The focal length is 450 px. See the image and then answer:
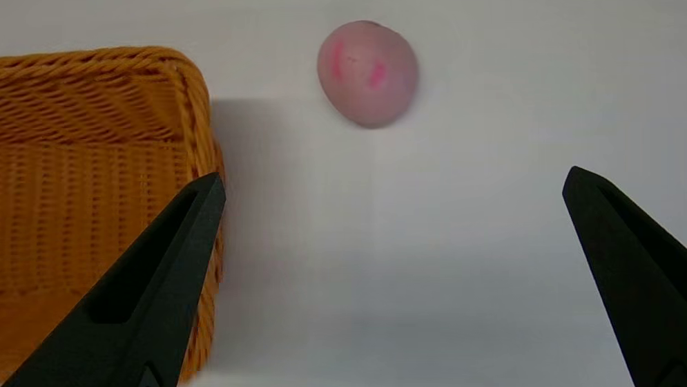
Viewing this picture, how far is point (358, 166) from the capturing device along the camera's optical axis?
32.8 cm

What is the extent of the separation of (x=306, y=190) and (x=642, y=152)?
235 millimetres

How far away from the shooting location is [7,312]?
12.98 inches

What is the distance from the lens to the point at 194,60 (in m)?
0.355

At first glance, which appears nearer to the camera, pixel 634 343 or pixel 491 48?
pixel 634 343

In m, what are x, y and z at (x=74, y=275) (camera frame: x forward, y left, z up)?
(0.340, 0.205, -0.062)

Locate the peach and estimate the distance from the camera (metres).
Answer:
[368, 73], 0.288 metres

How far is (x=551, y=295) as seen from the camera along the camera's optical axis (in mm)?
301

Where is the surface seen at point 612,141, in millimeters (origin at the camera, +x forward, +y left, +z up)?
(301, -184, 36)

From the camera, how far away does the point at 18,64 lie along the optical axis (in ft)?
0.893

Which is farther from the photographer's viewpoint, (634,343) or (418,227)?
(418,227)

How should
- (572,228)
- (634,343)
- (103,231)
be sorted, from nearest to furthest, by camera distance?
(634,343) < (572,228) < (103,231)

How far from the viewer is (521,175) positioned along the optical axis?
0.309m

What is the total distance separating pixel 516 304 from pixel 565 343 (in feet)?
0.135

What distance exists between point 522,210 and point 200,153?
0.216 metres

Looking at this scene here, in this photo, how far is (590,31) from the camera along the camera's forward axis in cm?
30.7

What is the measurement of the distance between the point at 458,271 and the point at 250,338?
162 millimetres

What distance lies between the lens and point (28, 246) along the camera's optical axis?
1.144 ft
